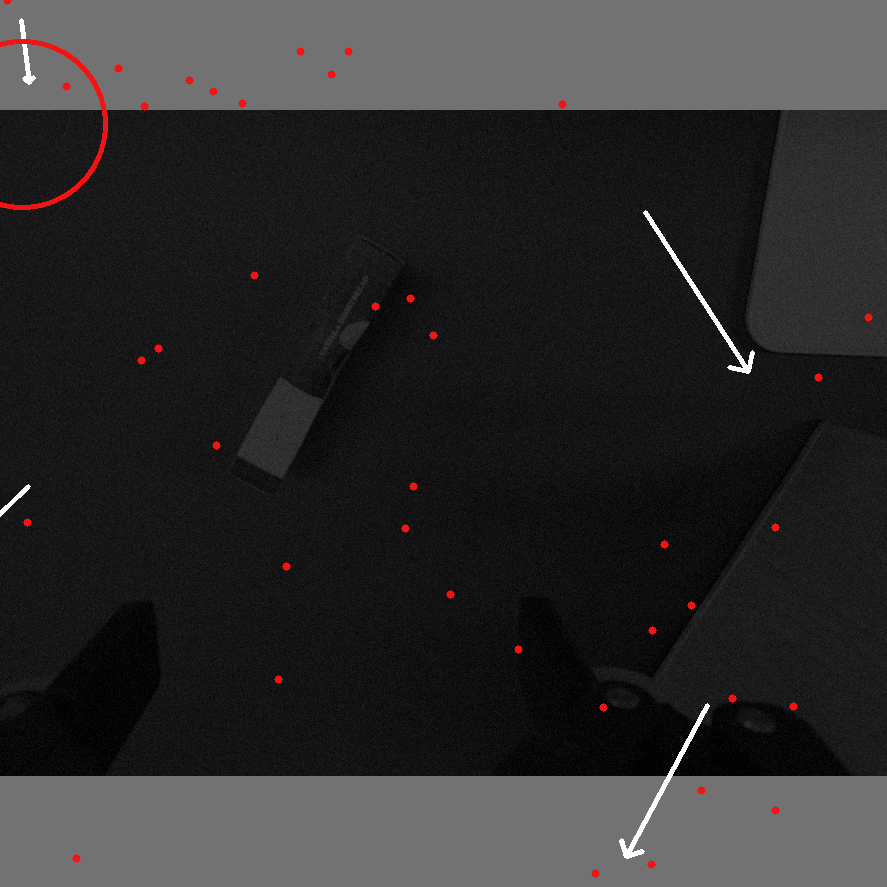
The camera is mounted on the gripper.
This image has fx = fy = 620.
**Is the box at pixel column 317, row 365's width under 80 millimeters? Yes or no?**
yes

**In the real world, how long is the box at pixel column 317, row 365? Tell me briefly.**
219 millimeters, roughly.

